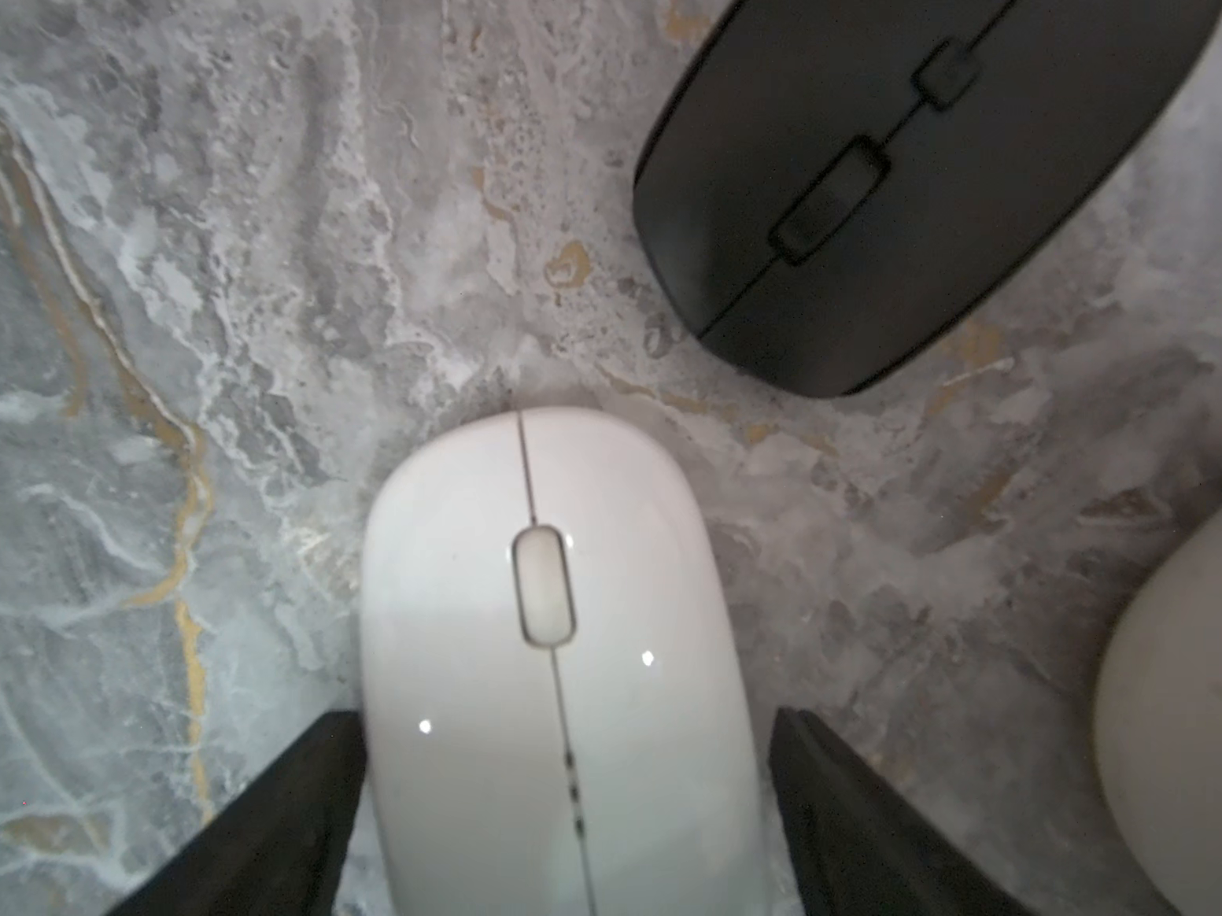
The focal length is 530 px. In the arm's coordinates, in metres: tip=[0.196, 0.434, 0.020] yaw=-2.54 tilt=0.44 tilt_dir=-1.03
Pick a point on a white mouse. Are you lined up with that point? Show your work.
White mouse: at (563, 744)
Spot straight below the gripper: (574, 738)
Error right in the picture ≈ -0.002 m
Error up in the picture ≈ 0.011 m
Picture right, in the arm's axes = (cos(yaw), sin(yaw)) = (cos(-2.54), sin(-2.54)) = (-0.824, -0.566)
Picture up, in the arm's axes = (-sin(yaw), cos(yaw)) = (0.566, -0.824)
Move = error right · picture right + error up · picture up = -0.002 · (-0.824, -0.566) + 0.011 · (0.566, -0.824) = (0.008, -0.008) m
New position = tip + move = (0.196, 0.434) + (0.008, -0.008) = (0.204, 0.426) m
Length of the move = √(0.008² + (-0.008)²) = 0.011 m
Lined up (within 0.02 m)? 0.011 < 0.02, so yes
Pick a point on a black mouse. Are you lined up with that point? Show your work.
Black mouse: at (893, 123)
Spot straight below the gripper: (574, 738)
Error right in the picture ≈ 0.045 m
Error up in the picture ≈ 0.093 m
Picture right, in the arm's axes = (cos(yaw), sin(yaw)) = (cos(-2.54), sin(-2.54)) = (-0.824, -0.566)
Picture up, in the arm's axes = (-sin(yaw), cos(yaw)) = (0.566, -0.824)
Move = error right · picture right + error up · picture up = 0.045 · (-0.824, -0.566) + 0.093 · (0.566, -0.824) = (0.016, -0.102) m
New position = tip + move = (0.196, 0.434) + (0.016, -0.102) = (0.212, 0.332) m
Length of the move = √(0.016² + (-0.102)²) = 0.103 m
Lined up (within 0.02 m)? 0.103 ≥ 0.02, so no
